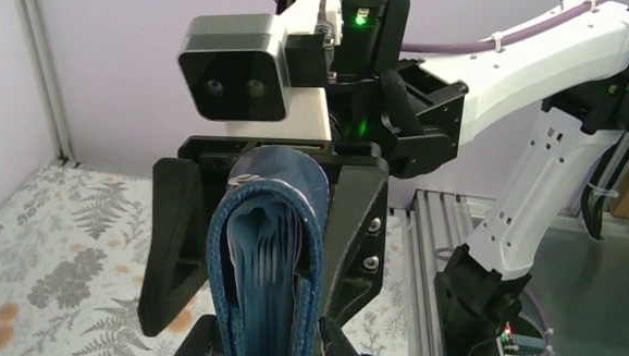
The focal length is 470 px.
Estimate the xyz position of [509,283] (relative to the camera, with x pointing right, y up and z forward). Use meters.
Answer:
(0.222, -0.121, 0.570)

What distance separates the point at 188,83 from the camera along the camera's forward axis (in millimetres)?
194

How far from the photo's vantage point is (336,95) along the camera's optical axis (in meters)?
0.277

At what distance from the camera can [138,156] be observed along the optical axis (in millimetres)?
938

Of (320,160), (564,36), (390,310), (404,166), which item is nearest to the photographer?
(320,160)

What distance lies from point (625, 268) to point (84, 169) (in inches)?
38.74

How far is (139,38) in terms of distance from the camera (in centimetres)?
79.2

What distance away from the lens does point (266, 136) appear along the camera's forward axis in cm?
23.0

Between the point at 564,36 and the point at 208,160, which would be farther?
the point at 564,36

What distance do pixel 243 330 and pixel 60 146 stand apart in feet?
3.290

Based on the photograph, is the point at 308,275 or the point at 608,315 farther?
the point at 608,315

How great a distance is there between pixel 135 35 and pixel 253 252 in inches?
32.26

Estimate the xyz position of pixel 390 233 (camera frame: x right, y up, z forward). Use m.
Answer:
(0.127, -0.095, 0.832)

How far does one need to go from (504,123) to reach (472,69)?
519 millimetres

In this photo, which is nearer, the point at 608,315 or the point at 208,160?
the point at 208,160

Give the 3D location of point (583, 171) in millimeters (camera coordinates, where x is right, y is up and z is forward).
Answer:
(258, 7, 486)

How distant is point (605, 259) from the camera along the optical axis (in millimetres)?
826

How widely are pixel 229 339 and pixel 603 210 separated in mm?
984

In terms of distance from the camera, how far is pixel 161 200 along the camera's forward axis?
204 millimetres

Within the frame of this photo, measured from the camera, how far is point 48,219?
0.765 metres

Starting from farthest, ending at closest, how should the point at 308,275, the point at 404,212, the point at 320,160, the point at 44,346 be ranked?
the point at 404,212 → the point at 44,346 → the point at 320,160 → the point at 308,275

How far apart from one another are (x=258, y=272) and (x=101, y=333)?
63.1 cm

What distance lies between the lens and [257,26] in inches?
7.26
